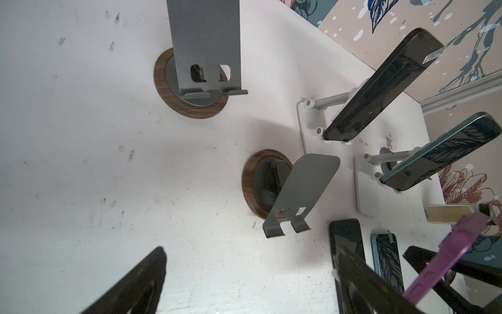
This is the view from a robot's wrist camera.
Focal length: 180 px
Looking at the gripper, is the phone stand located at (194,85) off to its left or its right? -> Left.
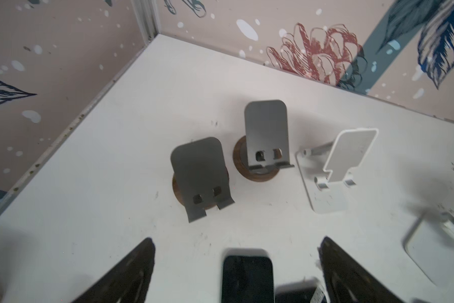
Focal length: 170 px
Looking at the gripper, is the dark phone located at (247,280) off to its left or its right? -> Right.
